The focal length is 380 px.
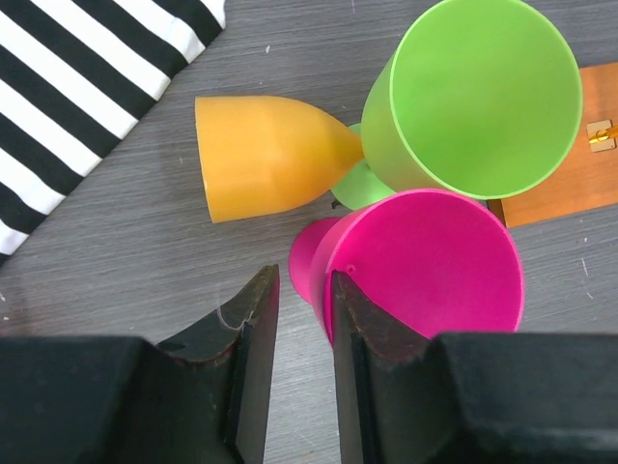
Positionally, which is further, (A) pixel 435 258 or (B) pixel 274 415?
(B) pixel 274 415

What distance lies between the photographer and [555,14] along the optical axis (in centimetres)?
33.9

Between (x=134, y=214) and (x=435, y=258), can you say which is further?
(x=134, y=214)

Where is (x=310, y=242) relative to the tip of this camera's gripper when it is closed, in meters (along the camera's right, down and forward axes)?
(0.003, -0.011, 0.127)

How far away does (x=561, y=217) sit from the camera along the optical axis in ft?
1.108

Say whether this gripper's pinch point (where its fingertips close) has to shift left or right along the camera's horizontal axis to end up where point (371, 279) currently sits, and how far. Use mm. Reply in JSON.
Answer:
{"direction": "right", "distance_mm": 36}

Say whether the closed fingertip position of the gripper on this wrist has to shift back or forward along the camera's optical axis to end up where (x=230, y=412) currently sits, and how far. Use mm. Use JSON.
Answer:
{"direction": "back", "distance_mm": 82}

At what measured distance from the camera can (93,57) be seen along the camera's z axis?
0.271m

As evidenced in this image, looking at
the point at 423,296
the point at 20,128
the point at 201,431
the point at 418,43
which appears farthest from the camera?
the point at 20,128

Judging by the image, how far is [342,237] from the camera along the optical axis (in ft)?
0.463

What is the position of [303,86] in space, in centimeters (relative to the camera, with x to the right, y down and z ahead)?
(-0.4, -11.9, 30.4)

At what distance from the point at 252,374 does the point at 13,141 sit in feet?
0.924

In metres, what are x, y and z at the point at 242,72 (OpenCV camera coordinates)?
(-0.052, -0.127, 0.297)

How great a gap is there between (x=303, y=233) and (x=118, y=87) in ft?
0.566

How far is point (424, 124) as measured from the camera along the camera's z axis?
231 mm

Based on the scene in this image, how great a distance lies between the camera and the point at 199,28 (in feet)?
0.903

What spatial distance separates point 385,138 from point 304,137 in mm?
83

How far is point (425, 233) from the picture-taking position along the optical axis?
7.00 inches

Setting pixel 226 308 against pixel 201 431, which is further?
pixel 226 308

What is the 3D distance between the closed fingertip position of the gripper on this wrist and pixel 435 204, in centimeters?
6.1

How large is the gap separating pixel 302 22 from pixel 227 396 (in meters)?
0.312

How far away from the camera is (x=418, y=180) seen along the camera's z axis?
158 mm

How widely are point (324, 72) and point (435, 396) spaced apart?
0.304 metres

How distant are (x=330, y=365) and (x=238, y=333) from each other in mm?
240

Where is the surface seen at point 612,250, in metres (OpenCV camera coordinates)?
(0.281, 0.016, 0.345)

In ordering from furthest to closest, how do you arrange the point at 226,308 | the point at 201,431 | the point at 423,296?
the point at 423,296 > the point at 226,308 > the point at 201,431

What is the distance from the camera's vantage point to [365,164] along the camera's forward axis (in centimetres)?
30.5
